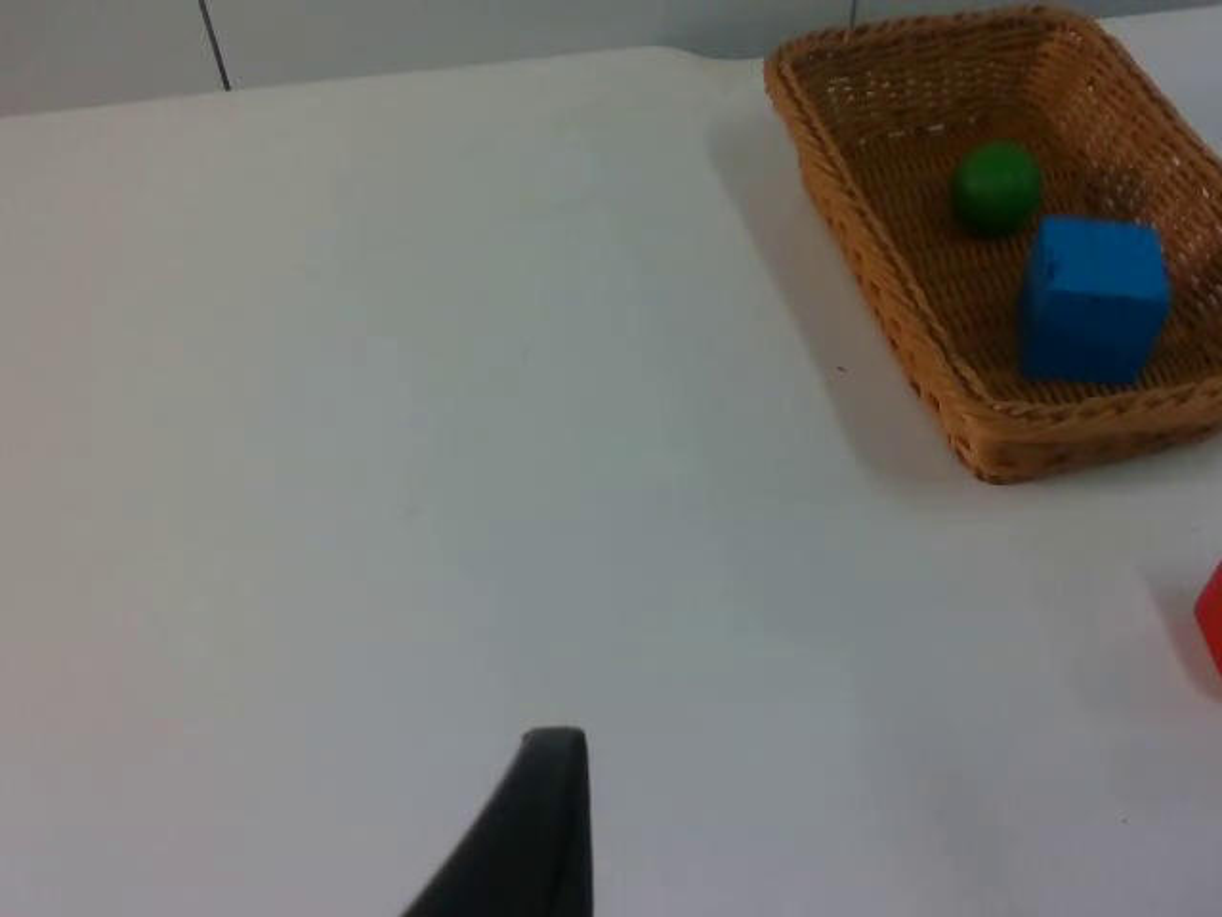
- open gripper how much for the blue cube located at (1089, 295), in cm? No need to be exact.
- My estimate is 6 cm.
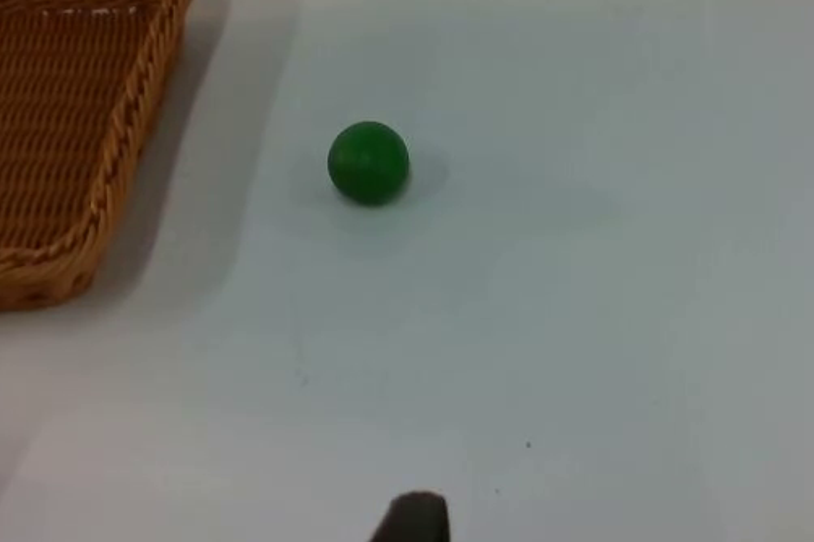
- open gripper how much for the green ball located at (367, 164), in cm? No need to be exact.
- My estimate is 5 cm.
